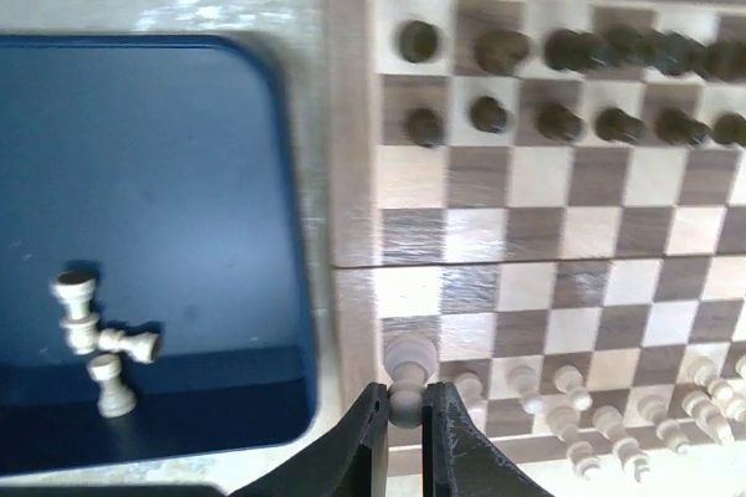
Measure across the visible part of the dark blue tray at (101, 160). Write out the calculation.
True size ≈ 19.1 cm
Opposite edges: (112, 36), (112, 462)
Size in the image = 462 - 36 = 426 px
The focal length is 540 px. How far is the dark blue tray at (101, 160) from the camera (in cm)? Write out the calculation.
Distance from the camera = focal length × true size / size in the image = 540 × 19.1 / 426 = 24.2 cm
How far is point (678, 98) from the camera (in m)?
0.252
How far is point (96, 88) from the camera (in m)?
0.228
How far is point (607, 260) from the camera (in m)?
0.286
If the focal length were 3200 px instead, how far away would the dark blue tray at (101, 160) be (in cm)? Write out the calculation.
Distance from the camera = focal length × true size / size in the image = 3200 × 19.1 / 426 = 143.5 cm
